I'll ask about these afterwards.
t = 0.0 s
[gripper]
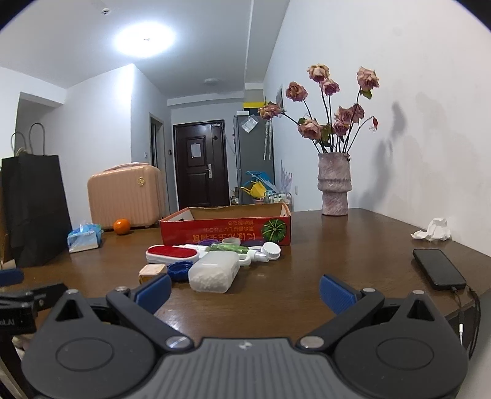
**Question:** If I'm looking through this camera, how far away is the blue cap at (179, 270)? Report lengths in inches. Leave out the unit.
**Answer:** 14.7

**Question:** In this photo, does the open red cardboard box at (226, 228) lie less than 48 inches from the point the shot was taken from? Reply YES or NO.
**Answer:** YES

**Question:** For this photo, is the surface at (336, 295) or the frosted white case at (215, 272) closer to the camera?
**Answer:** surface at (336, 295)

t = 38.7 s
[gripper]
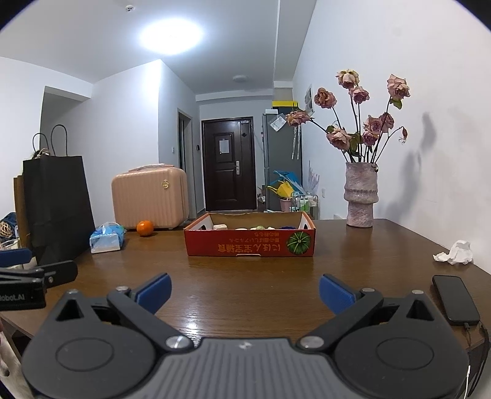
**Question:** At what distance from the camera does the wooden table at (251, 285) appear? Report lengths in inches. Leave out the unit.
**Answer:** 16.4

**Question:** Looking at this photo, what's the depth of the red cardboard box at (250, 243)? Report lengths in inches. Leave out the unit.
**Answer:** 21.4

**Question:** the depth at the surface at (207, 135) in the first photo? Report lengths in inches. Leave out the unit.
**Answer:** 189.6

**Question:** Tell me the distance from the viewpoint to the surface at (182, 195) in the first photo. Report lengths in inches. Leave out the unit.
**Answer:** 197.9

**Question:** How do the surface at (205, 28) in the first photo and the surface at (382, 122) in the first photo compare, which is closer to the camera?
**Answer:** surface at (382, 122) in the first photo

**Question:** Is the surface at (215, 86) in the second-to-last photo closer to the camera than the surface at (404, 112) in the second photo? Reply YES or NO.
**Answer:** NO

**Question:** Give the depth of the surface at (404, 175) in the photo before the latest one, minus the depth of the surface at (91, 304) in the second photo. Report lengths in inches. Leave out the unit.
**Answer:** 22.2

